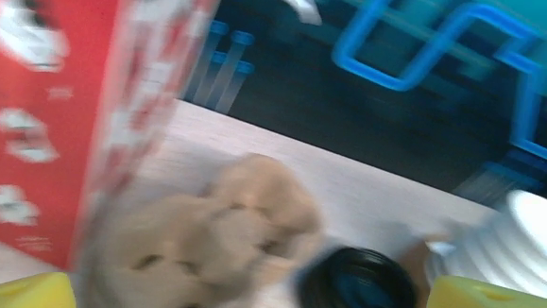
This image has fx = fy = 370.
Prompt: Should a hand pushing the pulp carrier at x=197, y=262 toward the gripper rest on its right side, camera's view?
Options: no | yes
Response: no

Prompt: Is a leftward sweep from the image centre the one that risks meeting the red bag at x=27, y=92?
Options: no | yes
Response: yes

